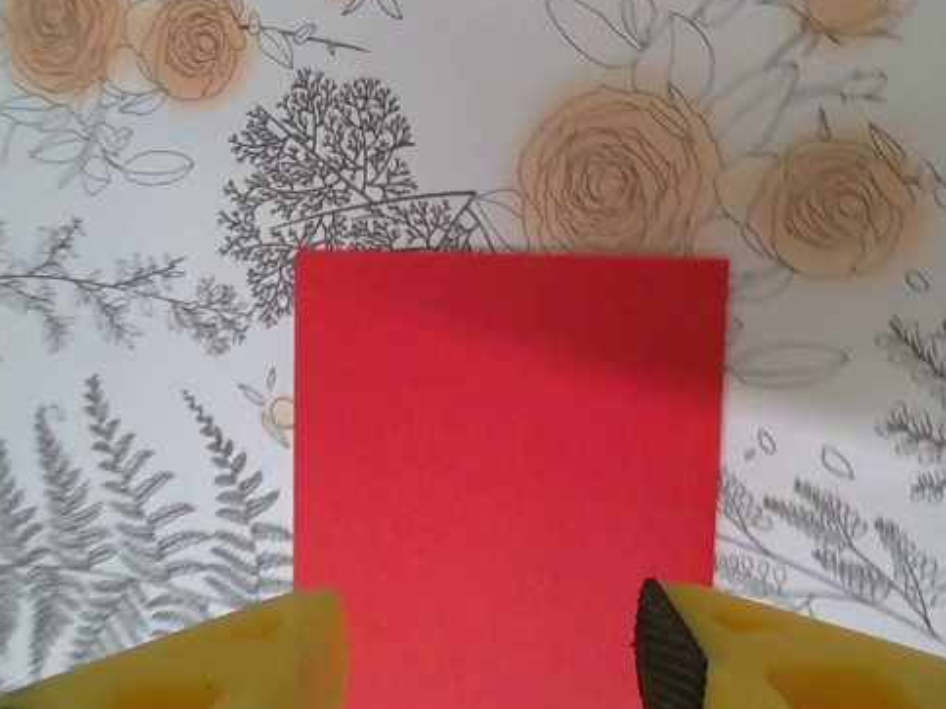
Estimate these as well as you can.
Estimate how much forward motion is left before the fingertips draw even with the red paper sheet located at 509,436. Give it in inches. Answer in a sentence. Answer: The forward offset of the red paper sheet located at 509,436 from the gripper's fingertips along the approach axis is 2.7 in.
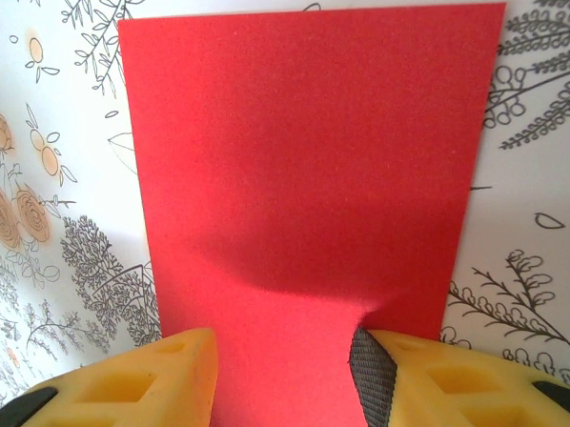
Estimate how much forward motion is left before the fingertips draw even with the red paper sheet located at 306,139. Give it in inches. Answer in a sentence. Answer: The forward offset of the red paper sheet located at 306,139 from the gripper's fingertips along the approach axis is 0.3 in.
